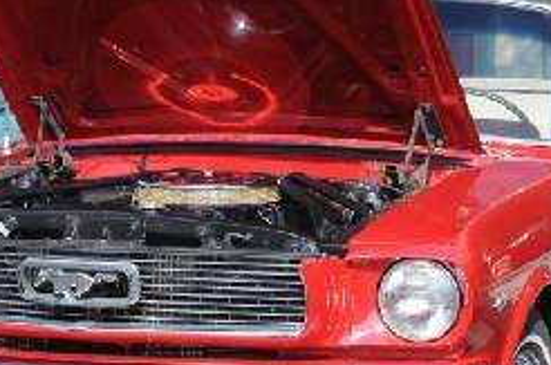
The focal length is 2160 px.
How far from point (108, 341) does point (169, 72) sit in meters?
1.48

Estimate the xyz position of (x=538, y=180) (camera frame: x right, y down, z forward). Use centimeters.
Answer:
(71, -1, 581)

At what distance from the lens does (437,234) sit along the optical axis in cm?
519

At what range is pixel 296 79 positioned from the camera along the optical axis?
20.9 feet

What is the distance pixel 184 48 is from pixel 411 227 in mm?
1454

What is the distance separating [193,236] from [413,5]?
98 cm

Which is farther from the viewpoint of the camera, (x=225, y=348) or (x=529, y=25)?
(x=529, y=25)

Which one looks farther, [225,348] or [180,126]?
[180,126]

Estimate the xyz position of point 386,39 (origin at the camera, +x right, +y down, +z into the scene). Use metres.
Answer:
(0.31, -0.40, 6.02)

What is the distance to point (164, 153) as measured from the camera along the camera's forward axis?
652cm

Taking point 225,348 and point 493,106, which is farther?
point 493,106

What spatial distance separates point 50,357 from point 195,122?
4.74 feet

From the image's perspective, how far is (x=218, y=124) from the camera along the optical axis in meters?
6.56

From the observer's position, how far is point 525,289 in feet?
17.9

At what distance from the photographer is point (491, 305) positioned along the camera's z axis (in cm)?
523

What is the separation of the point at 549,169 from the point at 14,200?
1486mm

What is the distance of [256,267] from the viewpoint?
203 inches

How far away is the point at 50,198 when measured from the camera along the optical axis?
6145 mm

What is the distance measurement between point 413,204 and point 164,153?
124cm

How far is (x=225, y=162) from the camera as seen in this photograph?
637 cm

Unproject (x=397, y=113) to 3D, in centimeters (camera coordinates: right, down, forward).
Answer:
(35, -20, 623)
